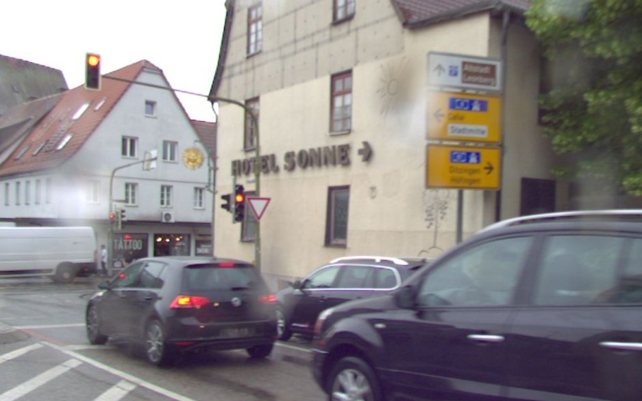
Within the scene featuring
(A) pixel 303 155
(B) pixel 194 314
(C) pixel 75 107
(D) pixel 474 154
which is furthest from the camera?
(C) pixel 75 107

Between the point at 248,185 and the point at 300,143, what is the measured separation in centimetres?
334

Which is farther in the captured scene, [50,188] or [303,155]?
[50,188]

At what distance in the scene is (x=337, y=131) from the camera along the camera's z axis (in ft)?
61.8

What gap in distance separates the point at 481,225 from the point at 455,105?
9575 millimetres

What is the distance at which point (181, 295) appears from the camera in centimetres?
870

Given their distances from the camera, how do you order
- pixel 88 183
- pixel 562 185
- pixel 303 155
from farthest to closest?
pixel 88 183 → pixel 303 155 → pixel 562 185

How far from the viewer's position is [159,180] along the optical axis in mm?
41103

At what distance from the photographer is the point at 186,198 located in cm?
4229

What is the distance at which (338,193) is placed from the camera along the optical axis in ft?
62.6

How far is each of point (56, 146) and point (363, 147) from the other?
2905cm

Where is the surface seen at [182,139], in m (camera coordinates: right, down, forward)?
(-8.39, -3.53, 42.13)

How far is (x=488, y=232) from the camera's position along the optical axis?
4.43 m

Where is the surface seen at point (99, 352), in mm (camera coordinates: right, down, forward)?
(-3171, 2130, 9774)

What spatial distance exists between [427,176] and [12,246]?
21.2m

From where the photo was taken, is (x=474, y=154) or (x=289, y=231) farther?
(x=289, y=231)

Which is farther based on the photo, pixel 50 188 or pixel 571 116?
pixel 50 188

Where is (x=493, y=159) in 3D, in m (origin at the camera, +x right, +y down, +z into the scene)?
(3.56, -0.80, 14.06)

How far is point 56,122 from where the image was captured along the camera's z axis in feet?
139

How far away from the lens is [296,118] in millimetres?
20708

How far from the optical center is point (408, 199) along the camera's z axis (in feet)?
53.6

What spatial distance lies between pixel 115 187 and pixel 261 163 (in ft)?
66.9

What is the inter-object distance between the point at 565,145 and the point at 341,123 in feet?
19.9
